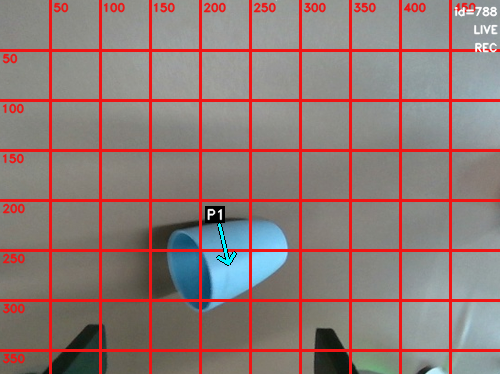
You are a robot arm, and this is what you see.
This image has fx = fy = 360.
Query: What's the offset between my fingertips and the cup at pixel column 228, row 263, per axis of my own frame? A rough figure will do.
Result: right: 6 mm, up: 5 mm and forward: 151 mm
